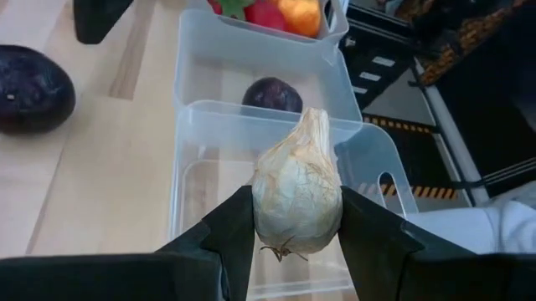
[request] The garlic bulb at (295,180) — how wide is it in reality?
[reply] about 3.2 centimeters
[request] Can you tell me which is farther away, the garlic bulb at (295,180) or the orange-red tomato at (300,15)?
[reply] the orange-red tomato
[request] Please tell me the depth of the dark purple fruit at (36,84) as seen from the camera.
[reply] about 19.4 centimeters
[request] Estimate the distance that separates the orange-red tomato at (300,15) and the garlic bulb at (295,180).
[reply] about 30.5 centimeters
